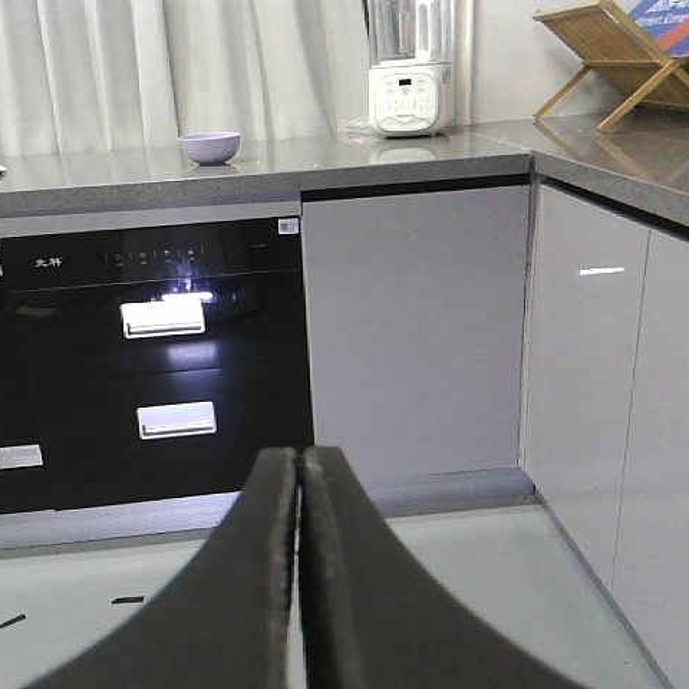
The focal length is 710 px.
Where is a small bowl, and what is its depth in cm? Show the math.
Position in the image: (208, 147)
Edges: (181, 148), (237, 148)
Span in the image = 237 - 181 = 56 px
Actual span: about 11.6 cm
Distance from the camera = focal length * actual span / span in the image = 710 * 11.6 / 56 = 147.1 cm
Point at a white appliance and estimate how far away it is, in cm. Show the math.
Position in the image: (412, 104)
Edges: (370, 68), (450, 67)
Span in the image = sqrt((450 - 370)^2 + (68 - 67)^2) = 80 px
Actual span: about 18.6 cm
Distance from the camera = focal length * actual span / span in the image = 710 * 18.6 / 80 = 165.1 cm
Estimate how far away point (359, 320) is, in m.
1.486
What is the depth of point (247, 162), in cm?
151.2
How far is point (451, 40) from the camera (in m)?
1.723
